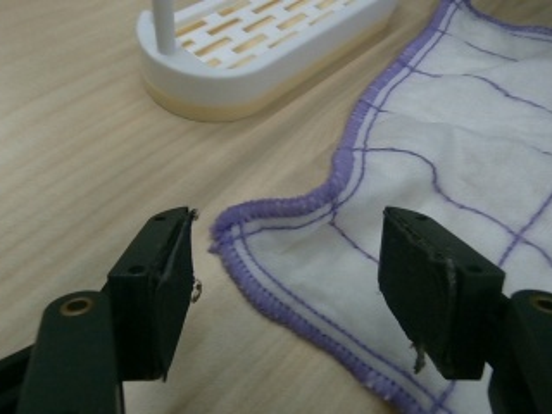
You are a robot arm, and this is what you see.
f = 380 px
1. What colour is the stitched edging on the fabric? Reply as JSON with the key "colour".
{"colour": "purple"}
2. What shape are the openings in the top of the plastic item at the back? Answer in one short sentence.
The openings are small rectangular slots.
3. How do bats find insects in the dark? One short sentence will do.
Many bats use echolocation, making calls and listening for the echoes.
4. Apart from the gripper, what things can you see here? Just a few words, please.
a cloth, a slotted plastic rack, a wooden surface
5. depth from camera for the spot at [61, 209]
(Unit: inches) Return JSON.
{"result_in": 5}
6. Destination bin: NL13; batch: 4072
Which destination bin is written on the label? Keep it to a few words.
Bin NL13
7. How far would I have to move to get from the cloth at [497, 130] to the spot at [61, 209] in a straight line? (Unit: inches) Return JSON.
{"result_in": 8}
